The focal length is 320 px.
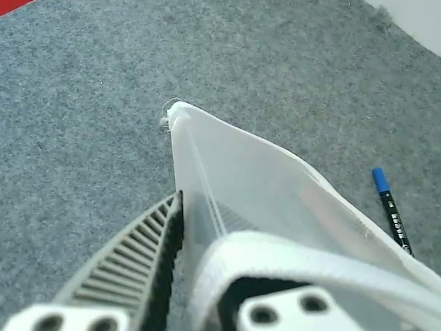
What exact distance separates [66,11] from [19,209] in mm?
246

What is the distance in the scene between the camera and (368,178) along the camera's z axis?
1.139 feet

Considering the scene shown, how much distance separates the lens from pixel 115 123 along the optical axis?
13.47 inches

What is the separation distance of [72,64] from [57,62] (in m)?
0.016

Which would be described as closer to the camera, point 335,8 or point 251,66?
point 251,66

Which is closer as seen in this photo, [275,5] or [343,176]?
[343,176]

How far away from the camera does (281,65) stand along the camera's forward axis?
0.395 metres

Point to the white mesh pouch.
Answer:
[264, 181]

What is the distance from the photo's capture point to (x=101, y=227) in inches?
11.77

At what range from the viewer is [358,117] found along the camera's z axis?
0.377m

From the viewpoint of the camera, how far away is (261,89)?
0.378 metres

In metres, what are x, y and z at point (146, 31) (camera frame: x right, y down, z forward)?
(-0.089, -0.162, 0.393)

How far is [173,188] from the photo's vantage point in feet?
1.051

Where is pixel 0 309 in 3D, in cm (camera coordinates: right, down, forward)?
(-18.1, 11.8, 26.5)

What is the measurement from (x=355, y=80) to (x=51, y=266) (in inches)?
15.19

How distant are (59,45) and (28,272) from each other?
0.819 ft

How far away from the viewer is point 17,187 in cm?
30.6

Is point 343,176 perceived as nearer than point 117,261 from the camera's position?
No
